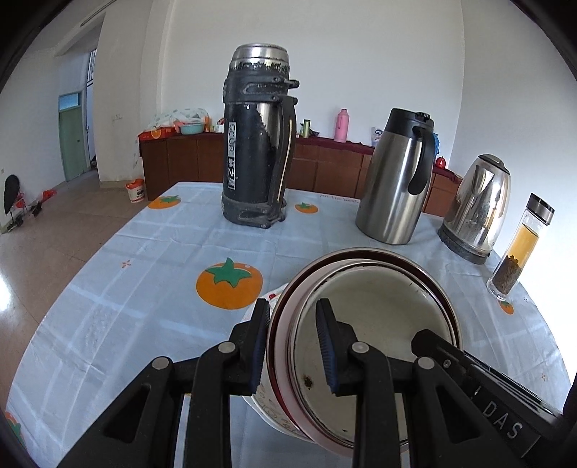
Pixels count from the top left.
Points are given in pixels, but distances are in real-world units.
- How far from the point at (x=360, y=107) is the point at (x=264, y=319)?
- 2433 millimetres.
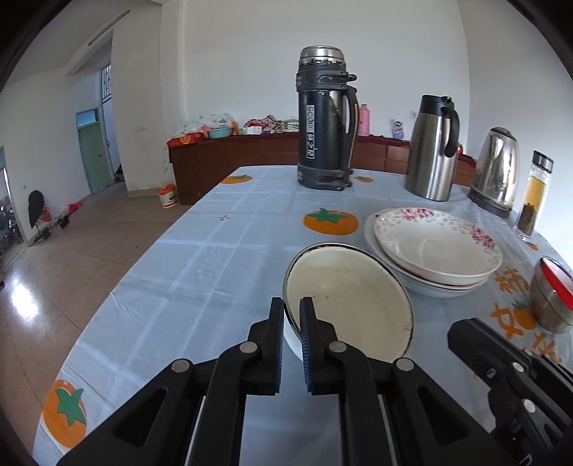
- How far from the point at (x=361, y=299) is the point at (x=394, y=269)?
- 66 millimetres.
